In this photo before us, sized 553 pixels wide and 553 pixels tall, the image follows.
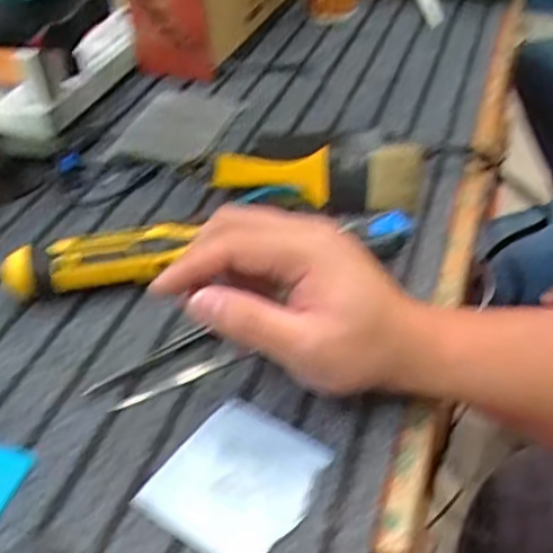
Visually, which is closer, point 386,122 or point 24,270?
point 24,270

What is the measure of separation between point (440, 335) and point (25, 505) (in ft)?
0.776

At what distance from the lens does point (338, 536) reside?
338 millimetres

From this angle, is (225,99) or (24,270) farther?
(225,99)

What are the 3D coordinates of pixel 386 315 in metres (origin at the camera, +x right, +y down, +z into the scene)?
(0.058, 0.021, 0.359)

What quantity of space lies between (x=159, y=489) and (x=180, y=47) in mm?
474

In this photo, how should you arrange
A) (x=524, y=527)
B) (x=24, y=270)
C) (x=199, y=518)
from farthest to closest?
(x=524, y=527) > (x=24, y=270) > (x=199, y=518)

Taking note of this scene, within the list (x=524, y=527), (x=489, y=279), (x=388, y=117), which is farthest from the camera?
(x=388, y=117)

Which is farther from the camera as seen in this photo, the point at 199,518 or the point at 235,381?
the point at 235,381

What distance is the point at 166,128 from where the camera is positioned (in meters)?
0.637

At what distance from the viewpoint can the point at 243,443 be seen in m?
0.383

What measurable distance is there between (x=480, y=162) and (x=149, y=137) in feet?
0.969

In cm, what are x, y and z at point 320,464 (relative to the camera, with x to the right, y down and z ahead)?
(2.4, 10.1, 36.9)

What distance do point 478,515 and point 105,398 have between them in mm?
341

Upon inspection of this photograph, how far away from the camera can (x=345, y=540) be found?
0.336 m

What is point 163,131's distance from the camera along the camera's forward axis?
0.635m

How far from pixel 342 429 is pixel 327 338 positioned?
6.5 centimetres

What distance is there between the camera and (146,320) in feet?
1.484

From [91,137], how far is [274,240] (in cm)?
34.7

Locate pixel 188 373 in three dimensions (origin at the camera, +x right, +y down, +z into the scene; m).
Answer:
(-0.053, 0.059, 0.420)

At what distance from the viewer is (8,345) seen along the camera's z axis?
45.8 centimetres

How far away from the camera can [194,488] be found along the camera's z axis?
368mm

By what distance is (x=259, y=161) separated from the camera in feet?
1.766
